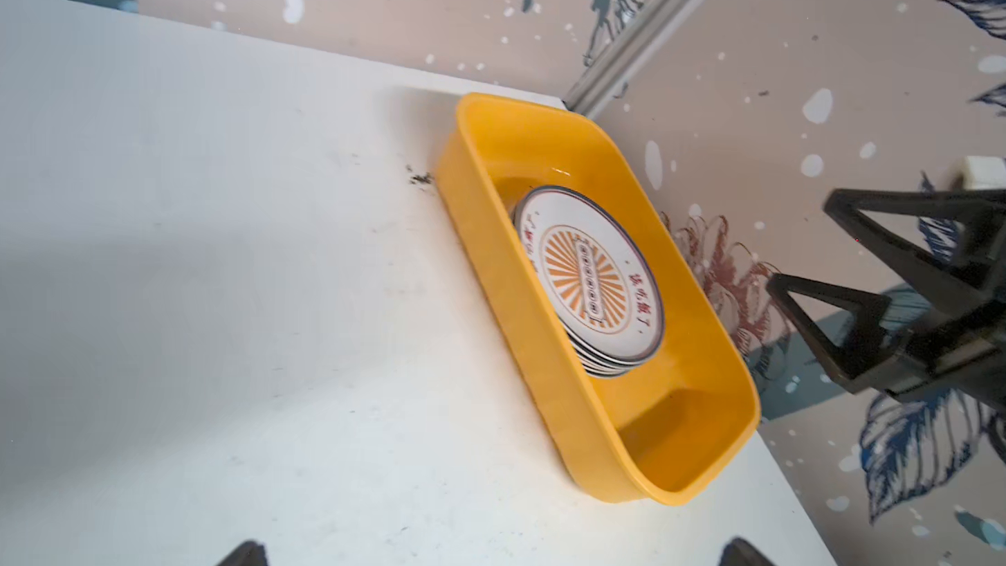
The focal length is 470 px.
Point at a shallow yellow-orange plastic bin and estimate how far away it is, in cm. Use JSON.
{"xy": [647, 430], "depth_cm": 44.7}
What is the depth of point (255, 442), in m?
0.25
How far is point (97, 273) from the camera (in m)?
0.25
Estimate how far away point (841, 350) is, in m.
0.32
